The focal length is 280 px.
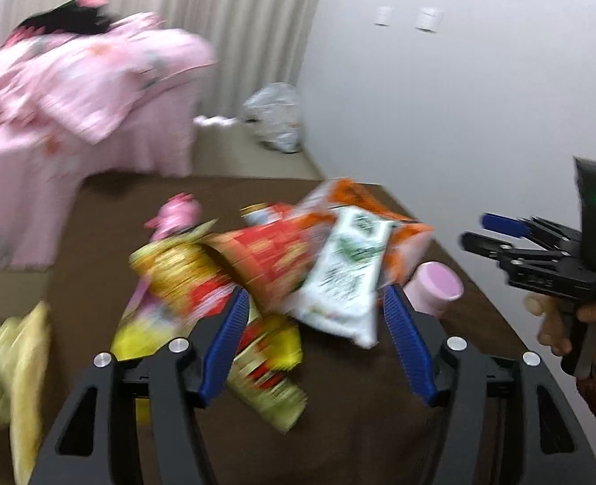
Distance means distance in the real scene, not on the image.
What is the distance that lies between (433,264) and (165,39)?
84.7cm

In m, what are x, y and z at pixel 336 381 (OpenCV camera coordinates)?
(0.030, 0.114, 0.203)

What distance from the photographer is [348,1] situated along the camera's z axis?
41.20 inches

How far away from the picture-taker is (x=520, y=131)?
1.445 ft

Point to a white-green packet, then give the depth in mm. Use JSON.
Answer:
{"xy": [345, 279], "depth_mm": 230}

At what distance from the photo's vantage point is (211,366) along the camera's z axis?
2.85 inches

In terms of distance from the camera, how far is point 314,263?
0.235 m

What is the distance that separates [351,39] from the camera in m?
1.097

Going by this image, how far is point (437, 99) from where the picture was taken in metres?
0.686

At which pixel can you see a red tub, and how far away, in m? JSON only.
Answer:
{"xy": [273, 253], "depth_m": 0.191}

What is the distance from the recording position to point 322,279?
22.5cm

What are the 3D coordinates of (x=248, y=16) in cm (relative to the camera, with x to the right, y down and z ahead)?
(-39.8, -163.0, 147.0)

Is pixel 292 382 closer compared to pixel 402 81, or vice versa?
pixel 292 382

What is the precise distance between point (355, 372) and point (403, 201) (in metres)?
0.815

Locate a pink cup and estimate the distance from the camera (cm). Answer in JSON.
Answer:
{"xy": [436, 286], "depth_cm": 22.6}

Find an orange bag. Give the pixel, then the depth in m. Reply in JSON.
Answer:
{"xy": [363, 208], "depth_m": 0.320}

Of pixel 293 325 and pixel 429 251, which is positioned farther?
pixel 429 251

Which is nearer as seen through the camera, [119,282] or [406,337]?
[406,337]

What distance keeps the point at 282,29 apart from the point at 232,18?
39.5 cm

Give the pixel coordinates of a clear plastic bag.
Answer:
(276, 119)

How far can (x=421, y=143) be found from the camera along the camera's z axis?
0.791 metres

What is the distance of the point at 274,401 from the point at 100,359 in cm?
11.5
